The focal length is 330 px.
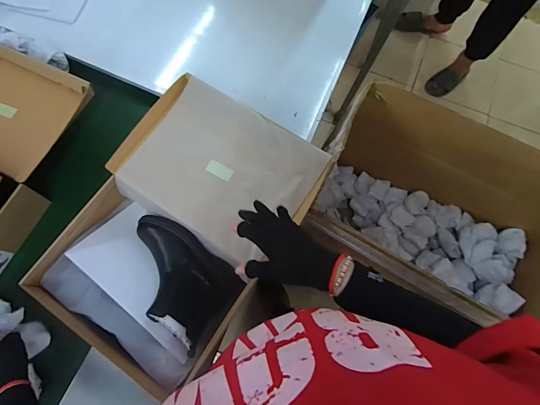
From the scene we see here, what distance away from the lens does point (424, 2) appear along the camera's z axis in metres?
2.19

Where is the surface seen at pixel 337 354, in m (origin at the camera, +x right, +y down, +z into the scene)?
(0.051, 0.120, 0.280)

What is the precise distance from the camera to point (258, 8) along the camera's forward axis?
91.6 cm

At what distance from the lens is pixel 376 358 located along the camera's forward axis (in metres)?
0.27

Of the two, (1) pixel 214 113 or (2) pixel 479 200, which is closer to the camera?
(1) pixel 214 113

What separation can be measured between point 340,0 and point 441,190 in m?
0.65

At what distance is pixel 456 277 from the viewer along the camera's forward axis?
1.00 m

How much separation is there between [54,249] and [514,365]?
647 millimetres

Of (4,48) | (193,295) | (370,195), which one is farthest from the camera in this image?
(370,195)

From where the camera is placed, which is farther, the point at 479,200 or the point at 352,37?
the point at 479,200

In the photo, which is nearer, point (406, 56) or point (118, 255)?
point (118, 255)

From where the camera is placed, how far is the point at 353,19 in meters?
0.94

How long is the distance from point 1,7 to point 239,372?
112.2cm

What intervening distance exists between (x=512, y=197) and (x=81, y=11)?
1.28 m

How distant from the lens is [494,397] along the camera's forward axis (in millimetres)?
238

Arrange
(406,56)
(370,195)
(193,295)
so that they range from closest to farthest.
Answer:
(193,295), (370,195), (406,56)

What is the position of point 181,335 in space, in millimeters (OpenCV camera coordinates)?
(-161, 236, 585)

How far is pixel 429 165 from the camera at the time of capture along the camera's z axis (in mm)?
1045

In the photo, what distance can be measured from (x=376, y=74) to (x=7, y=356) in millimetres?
2146

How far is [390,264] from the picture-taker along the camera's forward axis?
693 mm

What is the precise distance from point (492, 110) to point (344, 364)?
6.928 ft

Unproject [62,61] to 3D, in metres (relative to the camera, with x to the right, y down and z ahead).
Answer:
(-0.543, -0.369, 0.768)

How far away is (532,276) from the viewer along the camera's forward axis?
1.00 metres
